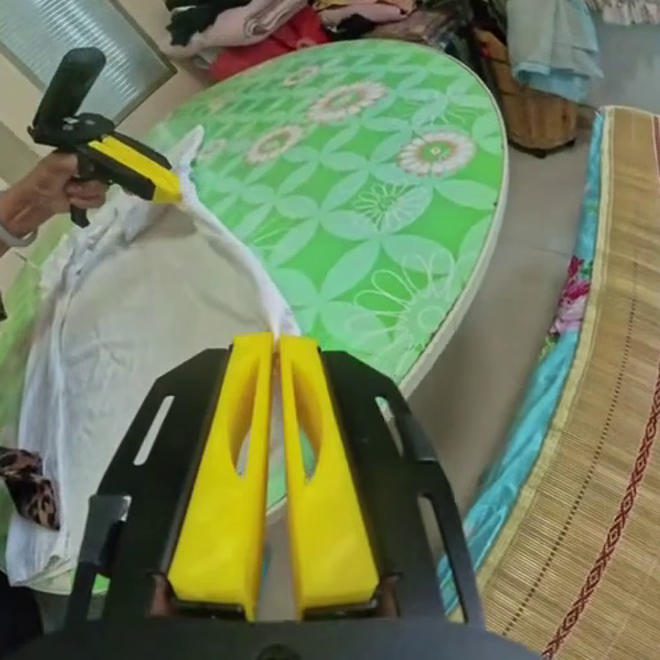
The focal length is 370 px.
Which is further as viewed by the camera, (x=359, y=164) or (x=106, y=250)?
(x=106, y=250)

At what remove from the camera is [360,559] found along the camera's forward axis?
0.059 meters

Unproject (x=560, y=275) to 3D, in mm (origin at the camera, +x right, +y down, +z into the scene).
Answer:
(769, -201, 1126)

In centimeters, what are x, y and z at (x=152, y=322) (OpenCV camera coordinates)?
(-20.0, -1.3, 39.2)

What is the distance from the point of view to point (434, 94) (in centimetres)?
43.9

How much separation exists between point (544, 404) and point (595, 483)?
13.6 cm

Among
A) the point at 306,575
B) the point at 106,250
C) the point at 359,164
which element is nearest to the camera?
the point at 306,575

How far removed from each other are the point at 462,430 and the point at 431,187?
2.584 ft

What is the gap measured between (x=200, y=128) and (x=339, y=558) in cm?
84.8

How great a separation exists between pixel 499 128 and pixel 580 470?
44.2 centimetres

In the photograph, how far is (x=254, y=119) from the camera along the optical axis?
0.619 metres

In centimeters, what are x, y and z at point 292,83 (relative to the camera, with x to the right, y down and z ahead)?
(-5.9, -49.2, 65.9)

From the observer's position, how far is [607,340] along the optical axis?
19.92 inches

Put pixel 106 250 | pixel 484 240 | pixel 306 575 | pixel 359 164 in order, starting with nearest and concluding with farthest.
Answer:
pixel 306 575 → pixel 484 240 → pixel 359 164 → pixel 106 250

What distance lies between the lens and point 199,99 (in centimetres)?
92.2

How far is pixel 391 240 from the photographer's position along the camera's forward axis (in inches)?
12.76

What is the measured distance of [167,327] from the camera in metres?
0.372

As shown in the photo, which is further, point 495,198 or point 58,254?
point 58,254

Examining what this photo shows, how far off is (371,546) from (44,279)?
2.899ft

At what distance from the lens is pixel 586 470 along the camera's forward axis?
434 millimetres

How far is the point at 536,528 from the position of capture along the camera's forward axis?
421 mm

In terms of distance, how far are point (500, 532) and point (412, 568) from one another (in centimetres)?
43.8

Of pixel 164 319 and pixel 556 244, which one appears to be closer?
pixel 164 319
